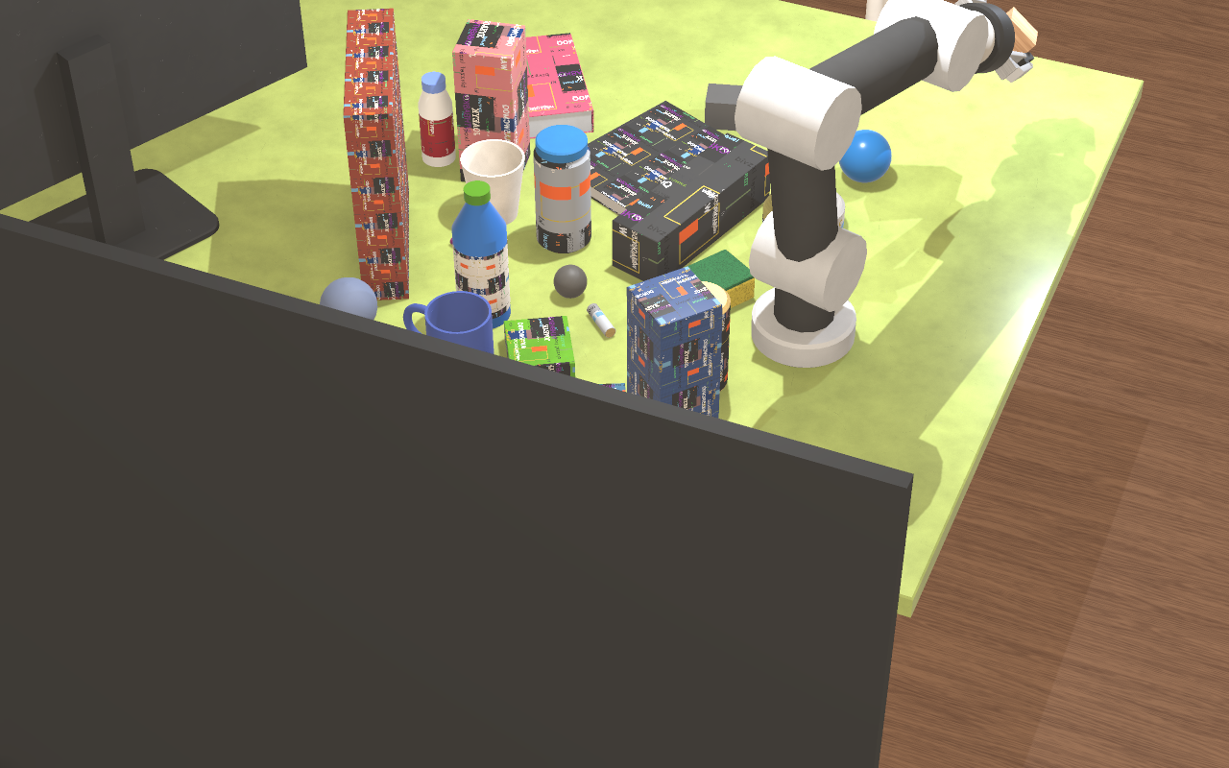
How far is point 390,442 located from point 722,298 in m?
0.423

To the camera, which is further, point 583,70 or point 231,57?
point 583,70

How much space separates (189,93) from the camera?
2.611m

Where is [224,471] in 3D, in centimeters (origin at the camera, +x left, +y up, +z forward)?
(41.9, -9.4, 230.7)

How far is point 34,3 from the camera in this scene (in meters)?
2.391

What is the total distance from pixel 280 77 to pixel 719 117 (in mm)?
564

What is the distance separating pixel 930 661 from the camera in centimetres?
307.5

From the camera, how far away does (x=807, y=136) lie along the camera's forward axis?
219.8cm

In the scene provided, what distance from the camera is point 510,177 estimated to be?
259.9 cm

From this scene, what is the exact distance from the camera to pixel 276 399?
2.195 metres

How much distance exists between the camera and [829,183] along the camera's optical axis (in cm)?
230.0

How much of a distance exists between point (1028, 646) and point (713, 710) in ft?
3.293

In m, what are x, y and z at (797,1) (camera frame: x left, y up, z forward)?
(-0.374, 0.782, 4.396)

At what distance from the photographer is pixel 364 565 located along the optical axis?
2.311 meters

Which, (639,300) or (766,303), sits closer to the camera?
(639,300)

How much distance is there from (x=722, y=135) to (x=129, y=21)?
0.758 m

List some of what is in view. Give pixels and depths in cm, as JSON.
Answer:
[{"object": "monitor", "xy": [127, 98], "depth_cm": 254.9}, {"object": "jar", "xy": [563, 188], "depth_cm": 254.1}]
